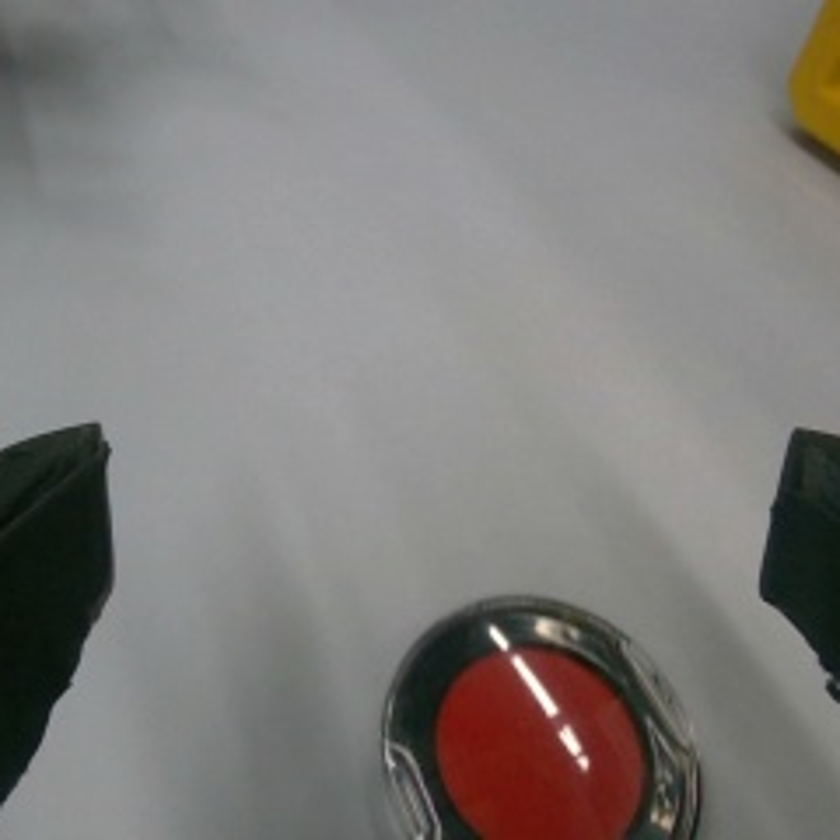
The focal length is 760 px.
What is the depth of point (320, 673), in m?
0.163
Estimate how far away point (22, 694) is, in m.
0.072
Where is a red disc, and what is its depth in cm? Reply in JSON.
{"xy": [537, 733], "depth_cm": 14.9}
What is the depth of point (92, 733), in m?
0.154
